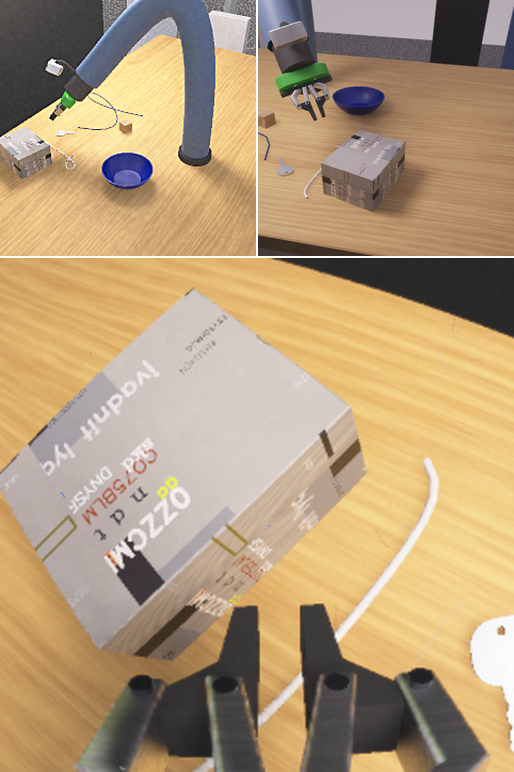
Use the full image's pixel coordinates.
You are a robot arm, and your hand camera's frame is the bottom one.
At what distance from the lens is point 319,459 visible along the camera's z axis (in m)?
0.19

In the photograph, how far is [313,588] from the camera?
0.735 ft

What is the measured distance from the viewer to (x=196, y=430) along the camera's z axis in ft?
0.62

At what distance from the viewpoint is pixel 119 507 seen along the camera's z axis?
0.617 feet

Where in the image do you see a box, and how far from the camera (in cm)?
(180,478), 18.5 cm

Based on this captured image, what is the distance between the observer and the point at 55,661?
0.808 ft

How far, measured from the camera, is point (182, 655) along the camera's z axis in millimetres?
230

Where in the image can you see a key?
(506, 666)

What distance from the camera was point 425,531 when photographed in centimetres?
21.8
